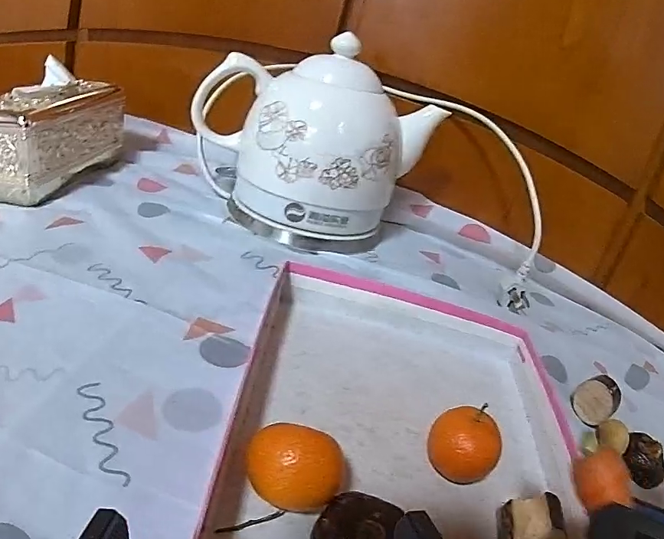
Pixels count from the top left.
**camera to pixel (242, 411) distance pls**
0.206m

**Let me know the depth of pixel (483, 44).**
0.469m

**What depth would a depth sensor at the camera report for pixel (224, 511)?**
0.170m

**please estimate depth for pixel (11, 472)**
0.155m

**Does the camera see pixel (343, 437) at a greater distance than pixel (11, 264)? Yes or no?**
no

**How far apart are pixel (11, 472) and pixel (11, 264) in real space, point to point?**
0.196m

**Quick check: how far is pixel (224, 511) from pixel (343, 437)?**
0.079m

